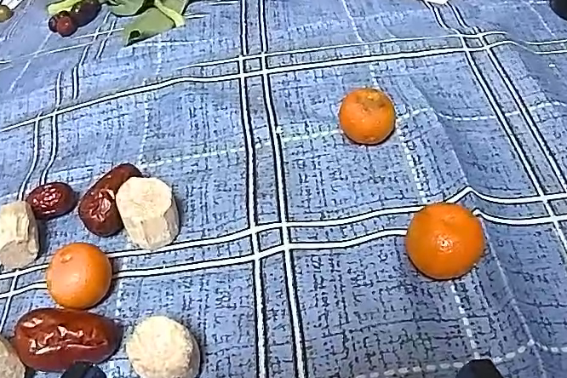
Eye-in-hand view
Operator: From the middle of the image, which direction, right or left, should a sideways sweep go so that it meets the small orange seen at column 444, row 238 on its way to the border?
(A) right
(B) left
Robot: A
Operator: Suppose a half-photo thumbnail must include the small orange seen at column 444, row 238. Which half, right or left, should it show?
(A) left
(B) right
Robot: B
